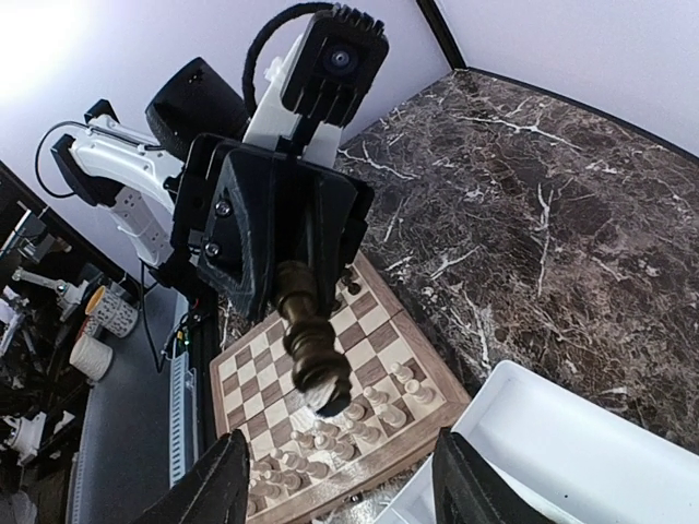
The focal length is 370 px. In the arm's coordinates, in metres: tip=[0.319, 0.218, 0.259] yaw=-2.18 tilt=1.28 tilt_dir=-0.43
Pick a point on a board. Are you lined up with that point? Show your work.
Board: pixel (258, 403)
Going straight down, the gripper lands at: (493, 509)
Offset right in the image ≈ -0.253 m
Offset up in the image ≈ 0.154 m
Image right, in the arm's axes = (cos(yaw), sin(yaw)) = (cos(-2.18), sin(-2.18)) = (-0.572, -0.820)
Image up, in the arm's axes = (-sin(yaw), cos(yaw)) = (0.820, -0.572)
Move = offset right * image right + offset up * image up = -0.253 * (-0.572, -0.820) + 0.154 * (0.820, -0.572) = (0.271, 0.119) m
Target = tip + move = (0.319, 0.218) + (0.271, 0.119) = (0.590, 0.337) m
Length of the move = sqrt(0.271^2 + 0.119^2) = 0.296 m
Lined up (within 0.02 m)? 0.296 >= 0.02, so no
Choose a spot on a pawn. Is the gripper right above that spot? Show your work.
Pawn: pixel (423, 393)
Going straight down, the gripper lands at: (493, 509)
Offset right in the image ≈ -0.039 m
Offset up in the image ≈ 0.110 m
Image right, in the arm's axes = (cos(yaw), sin(yaw)) = (cos(-2.18), sin(-2.18)) = (-0.572, -0.820)
Image up, in the arm's axes = (-sin(yaw), cos(yaw)) = (0.820, -0.572)
Move = offset right * image right + offset up * image up = -0.039 * (-0.572, -0.820) + 0.110 * (0.820, -0.572) = (0.113, -0.031) m
Target = tip + move = (0.319, 0.218) + (0.113, -0.031) = (0.432, 0.187) m
Length of the move = sqrt(0.113^2 + (-0.031)^2) = 0.117 m
Lined up (within 0.02 m)? 0.117 >= 0.02, so no
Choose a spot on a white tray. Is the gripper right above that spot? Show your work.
White tray: pixel (585, 466)
Going straight down, the gripper lands at: (493, 509)
Offset right in the image ≈ 0.083 m
Offset up in the image ≈ 0.014 m
Image right, in the arm's axes = (cos(yaw), sin(yaw)) = (cos(-2.18), sin(-2.18)) = (-0.572, -0.820)
Image up, in the arm's axes = (-sin(yaw), cos(yaw)) = (0.820, -0.572)
Move = offset right * image right + offset up * image up = 0.083 * (-0.572, -0.820) + 0.014 * (0.820, -0.572) = (-0.036, -0.076) m
Target = tip + move = (0.319, 0.218) + (-0.036, -0.076) = (0.283, 0.142) m
Length of the move = sqrt((-0.036)^2 + (-0.076)^2) = 0.084 m
Lined up (within 0.02 m)? 0.084 >= 0.02, so no
